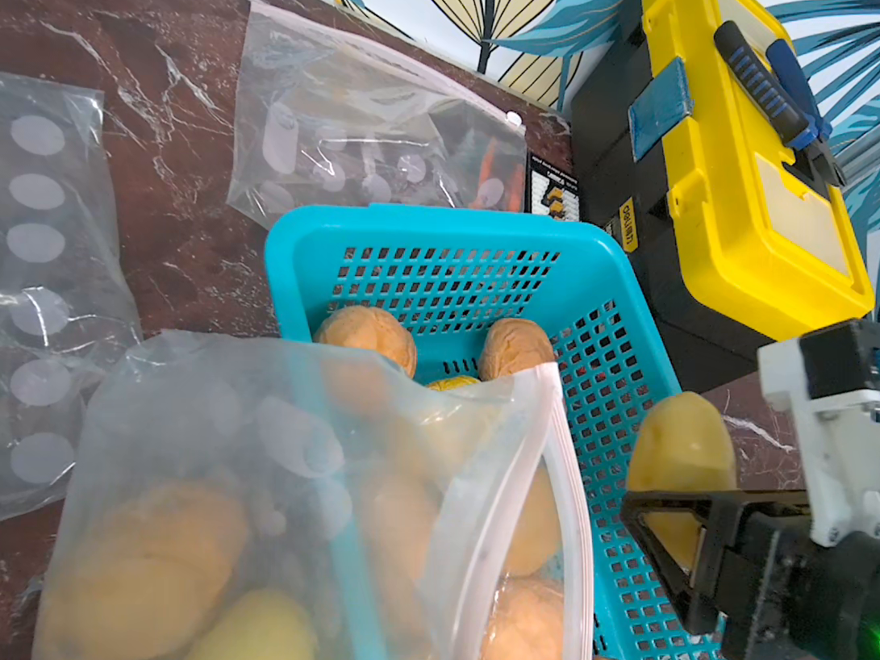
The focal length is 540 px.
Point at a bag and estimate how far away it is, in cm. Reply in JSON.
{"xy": [352, 127], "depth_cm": 45.1}
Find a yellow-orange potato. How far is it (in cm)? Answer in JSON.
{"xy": [519, 348], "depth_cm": 38.9}
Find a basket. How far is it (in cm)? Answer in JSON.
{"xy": [455, 268], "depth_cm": 35.5}
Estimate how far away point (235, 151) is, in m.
0.388
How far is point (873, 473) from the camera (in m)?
0.233
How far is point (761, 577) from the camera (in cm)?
23.2
